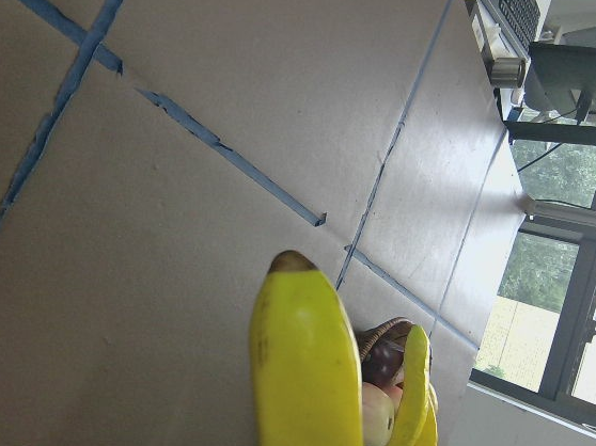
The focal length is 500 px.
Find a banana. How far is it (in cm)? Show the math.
Pixel: (302, 343)
Endpoints: (251, 363), (358, 356)
Apparent size = √((358 - 251)² + (363 - 356)²) = 107 px
Physical size ≈ 3.0 cm
Depth = focal length · physical size / apparent size = 500 · 3.0 / 107 = 14.0 cm
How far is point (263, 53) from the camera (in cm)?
40.6
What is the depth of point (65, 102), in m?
0.287
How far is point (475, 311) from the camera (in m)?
1.110
